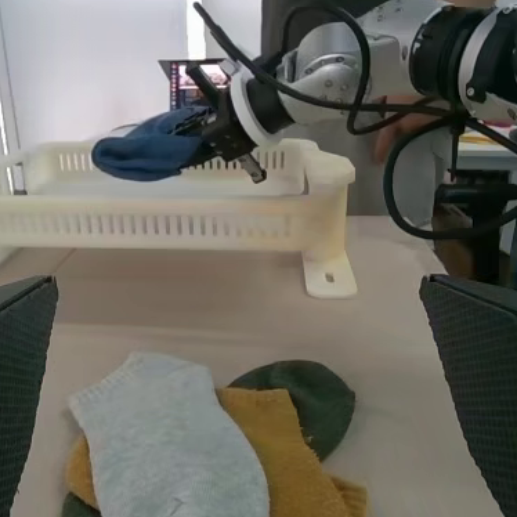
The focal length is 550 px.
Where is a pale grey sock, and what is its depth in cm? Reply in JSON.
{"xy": [181, 491], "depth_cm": 23.4}
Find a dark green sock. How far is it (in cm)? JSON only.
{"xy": [322, 398], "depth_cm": 31.7}
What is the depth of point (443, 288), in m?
0.097
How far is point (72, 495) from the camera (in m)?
0.262
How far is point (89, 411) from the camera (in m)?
0.309
